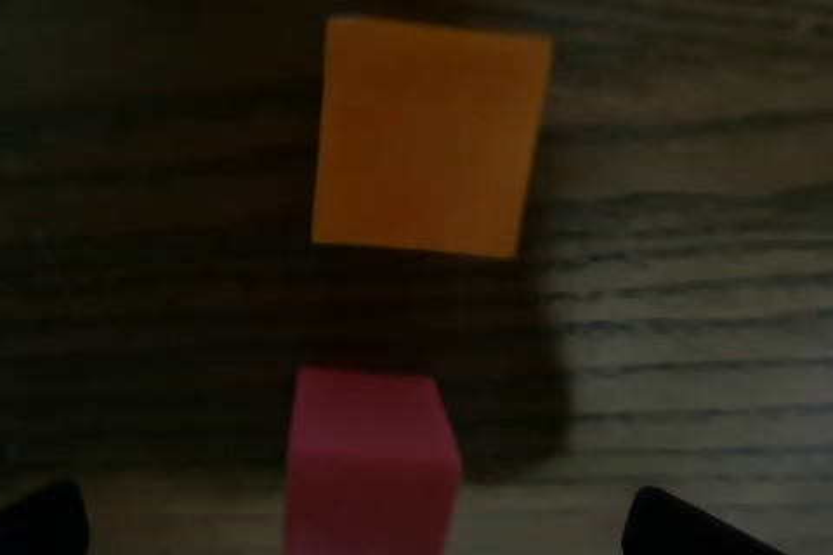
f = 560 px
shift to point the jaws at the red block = 0.4 cm to the right / 2.1 cm up.
